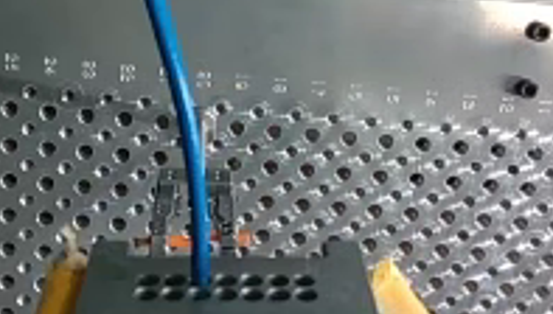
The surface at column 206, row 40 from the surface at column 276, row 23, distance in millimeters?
37mm

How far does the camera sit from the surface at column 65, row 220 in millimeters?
455mm

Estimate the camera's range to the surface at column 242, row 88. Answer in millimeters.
441mm

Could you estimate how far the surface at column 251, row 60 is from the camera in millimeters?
437mm

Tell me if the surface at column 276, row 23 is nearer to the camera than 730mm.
yes

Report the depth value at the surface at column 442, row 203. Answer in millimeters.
469mm

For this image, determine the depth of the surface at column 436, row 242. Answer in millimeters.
476mm

